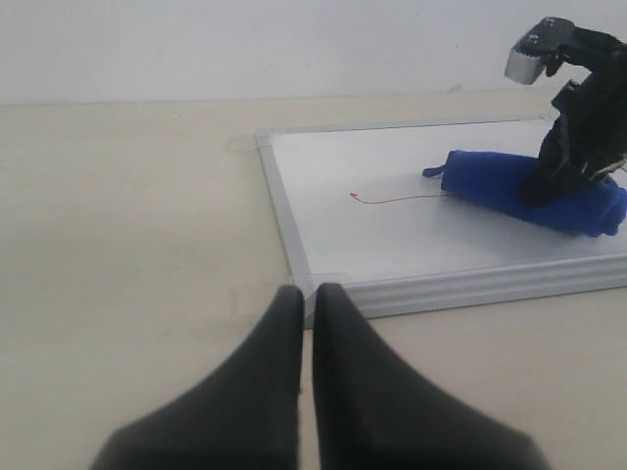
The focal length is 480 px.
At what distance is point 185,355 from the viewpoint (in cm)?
31.7

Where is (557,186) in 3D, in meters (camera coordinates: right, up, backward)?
(0.204, 0.022, -0.403)

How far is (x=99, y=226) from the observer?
0.43 metres

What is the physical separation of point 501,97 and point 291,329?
2.341 ft

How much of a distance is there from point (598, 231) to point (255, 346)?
41.3 cm

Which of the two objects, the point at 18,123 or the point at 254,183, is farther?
the point at 18,123

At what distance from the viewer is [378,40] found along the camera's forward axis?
66.7cm

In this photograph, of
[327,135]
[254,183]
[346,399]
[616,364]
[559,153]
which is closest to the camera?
[346,399]

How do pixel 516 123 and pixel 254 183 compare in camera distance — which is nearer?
pixel 254 183

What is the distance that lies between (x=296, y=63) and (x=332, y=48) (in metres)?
0.05

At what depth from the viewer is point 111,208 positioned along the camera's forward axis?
0.45m

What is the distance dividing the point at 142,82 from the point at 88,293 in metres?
0.37

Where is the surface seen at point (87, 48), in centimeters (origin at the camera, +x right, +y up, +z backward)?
(-27.9, 20.5, -60.6)

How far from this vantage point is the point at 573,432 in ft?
0.90

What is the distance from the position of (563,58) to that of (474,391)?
251mm

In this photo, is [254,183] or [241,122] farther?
[241,122]

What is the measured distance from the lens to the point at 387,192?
47.4 centimetres

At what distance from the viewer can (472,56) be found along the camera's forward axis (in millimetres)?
704

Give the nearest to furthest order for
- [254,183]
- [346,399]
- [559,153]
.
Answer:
1. [346,399]
2. [559,153]
3. [254,183]

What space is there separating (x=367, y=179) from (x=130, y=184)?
9.35 inches

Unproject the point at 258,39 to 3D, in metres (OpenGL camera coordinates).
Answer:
(-0.070, 0.228, -0.635)

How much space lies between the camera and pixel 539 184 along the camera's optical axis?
0.41 m

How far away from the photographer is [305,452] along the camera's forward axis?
26.7 centimetres
